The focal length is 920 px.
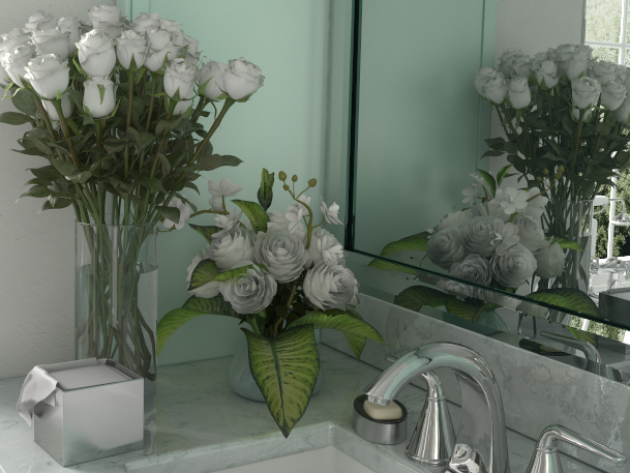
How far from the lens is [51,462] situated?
1.30 metres

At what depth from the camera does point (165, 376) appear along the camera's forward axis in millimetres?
1686

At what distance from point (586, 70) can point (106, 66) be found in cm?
68

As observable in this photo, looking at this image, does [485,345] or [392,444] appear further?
[485,345]

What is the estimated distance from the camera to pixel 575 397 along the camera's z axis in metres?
1.32

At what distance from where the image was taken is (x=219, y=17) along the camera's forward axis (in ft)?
5.58

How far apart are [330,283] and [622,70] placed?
0.56 metres

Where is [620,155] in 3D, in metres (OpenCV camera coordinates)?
(0.42, -0.11, 1.24)

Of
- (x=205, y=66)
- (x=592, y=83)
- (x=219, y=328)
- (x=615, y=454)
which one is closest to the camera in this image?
(x=615, y=454)

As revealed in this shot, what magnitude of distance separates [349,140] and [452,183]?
1.03 ft

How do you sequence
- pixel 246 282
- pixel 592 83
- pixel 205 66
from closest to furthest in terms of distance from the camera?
pixel 592 83, pixel 246 282, pixel 205 66

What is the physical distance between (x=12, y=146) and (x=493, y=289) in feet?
2.80

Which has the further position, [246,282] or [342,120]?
[342,120]

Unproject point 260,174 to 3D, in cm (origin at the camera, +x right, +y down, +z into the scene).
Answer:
(-11, -12, 179)

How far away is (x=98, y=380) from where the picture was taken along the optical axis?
1.33 meters

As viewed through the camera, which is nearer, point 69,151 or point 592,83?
point 592,83

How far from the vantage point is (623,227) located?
1247 mm

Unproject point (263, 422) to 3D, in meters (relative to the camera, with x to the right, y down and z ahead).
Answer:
(-0.08, 0.29, 1.46)

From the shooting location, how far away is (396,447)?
1.37m

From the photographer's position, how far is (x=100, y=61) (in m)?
1.29

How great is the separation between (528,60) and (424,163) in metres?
0.30

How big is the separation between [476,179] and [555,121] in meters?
0.20

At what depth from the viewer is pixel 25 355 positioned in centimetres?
167
